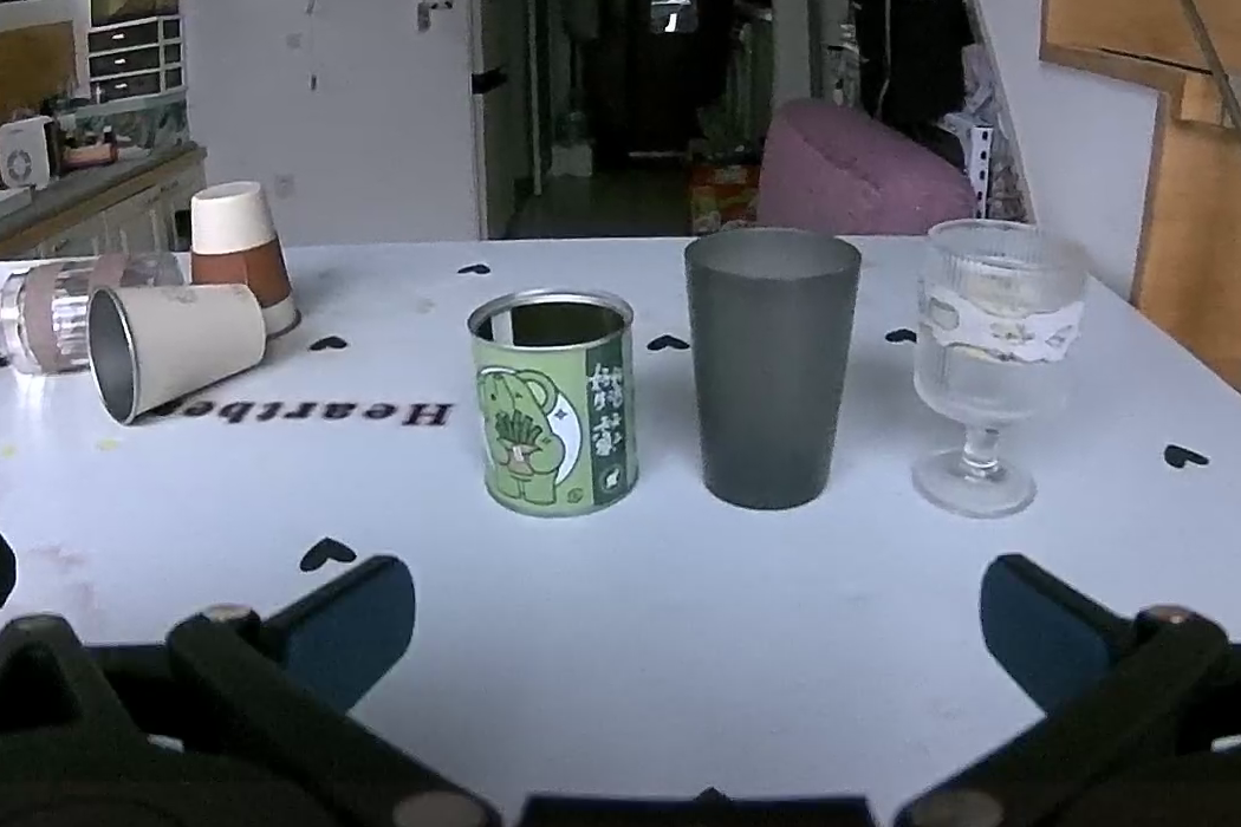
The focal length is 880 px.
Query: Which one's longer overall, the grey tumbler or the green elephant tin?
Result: grey tumbler
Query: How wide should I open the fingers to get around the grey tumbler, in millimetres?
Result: 63
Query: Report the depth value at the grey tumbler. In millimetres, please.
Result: 338
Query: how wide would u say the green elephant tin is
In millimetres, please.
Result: 65
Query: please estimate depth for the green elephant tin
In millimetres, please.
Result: 350
